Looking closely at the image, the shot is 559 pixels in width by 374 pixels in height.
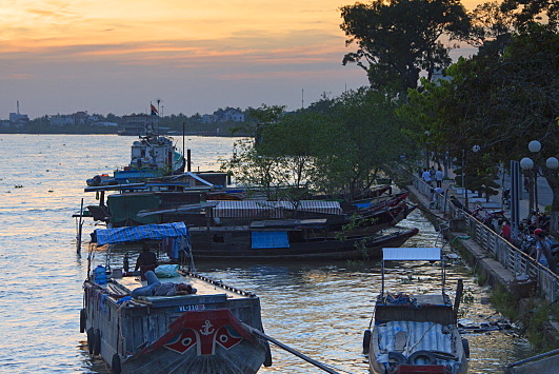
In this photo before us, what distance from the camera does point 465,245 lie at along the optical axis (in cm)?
3993

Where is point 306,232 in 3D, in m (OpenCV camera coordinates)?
(1.22, 2.04, 43.38)

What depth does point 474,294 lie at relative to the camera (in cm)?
3216

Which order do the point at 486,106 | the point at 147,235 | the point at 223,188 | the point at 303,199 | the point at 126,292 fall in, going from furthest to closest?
the point at 223,188, the point at 303,199, the point at 486,106, the point at 147,235, the point at 126,292

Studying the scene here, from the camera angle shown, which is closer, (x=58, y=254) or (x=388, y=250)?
(x=388, y=250)

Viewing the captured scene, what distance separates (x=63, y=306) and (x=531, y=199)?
21002mm

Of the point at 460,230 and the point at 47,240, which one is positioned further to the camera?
the point at 47,240

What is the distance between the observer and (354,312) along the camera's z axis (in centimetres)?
3079

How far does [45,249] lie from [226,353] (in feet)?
111

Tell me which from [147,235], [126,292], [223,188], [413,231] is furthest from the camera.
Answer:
[223,188]

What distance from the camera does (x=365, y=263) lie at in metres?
42.5

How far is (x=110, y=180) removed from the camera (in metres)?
72.3

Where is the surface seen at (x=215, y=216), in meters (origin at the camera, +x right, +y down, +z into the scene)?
(-3.12, 1.43, 46.03)

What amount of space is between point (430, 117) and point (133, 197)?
19435mm

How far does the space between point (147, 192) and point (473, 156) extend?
2517 centimetres

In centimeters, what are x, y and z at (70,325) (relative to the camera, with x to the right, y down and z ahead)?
(-679, 447, 3062)

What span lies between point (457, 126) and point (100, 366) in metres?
18.0

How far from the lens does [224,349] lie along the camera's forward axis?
2017 centimetres

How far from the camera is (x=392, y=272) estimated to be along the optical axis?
39605 millimetres

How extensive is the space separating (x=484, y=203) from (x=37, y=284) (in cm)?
2471

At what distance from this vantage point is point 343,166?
56556 millimetres

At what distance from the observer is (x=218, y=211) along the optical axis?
151 ft
